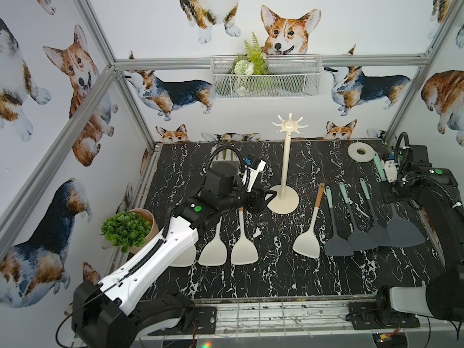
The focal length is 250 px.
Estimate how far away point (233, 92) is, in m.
0.912
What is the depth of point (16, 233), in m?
0.524
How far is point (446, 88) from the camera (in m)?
0.896
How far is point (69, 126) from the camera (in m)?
0.710
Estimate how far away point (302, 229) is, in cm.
94.5
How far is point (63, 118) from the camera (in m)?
0.719
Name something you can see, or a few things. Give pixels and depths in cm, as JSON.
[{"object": "cream spatula wooden handle", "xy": [215, 252], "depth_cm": 87.0}, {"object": "cream slotted turner wooden handle", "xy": [308, 244], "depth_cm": 88.9}, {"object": "grey turner mint handle", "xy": [356, 239], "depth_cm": 92.2}, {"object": "cream spoon wooden handle", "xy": [187, 258], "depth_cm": 84.5}, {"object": "fern and white flower", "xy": [253, 62], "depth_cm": 83.1}, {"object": "white tape roll", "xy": [359, 151], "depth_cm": 119.0}]
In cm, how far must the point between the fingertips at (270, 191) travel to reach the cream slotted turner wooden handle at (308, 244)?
29.2
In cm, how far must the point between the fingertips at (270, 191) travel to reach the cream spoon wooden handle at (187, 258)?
38.4
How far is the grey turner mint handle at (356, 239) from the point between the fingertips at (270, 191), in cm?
42.5
